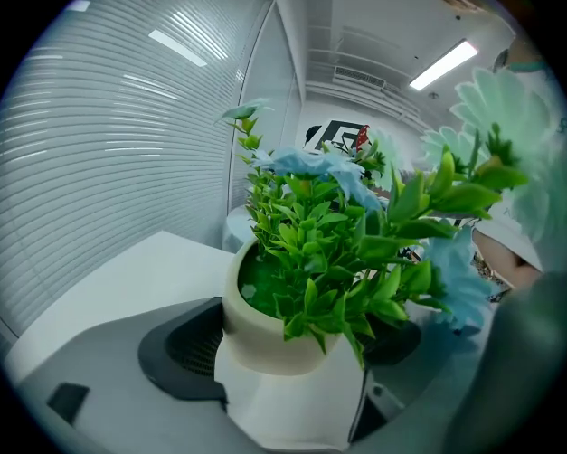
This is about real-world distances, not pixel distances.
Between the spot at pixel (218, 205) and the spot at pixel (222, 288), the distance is 65.4 cm.
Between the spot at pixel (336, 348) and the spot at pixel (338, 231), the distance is 21.9 cm.
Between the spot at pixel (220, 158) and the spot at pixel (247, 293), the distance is 78.7 cm.
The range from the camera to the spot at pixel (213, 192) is 70.8 cm.
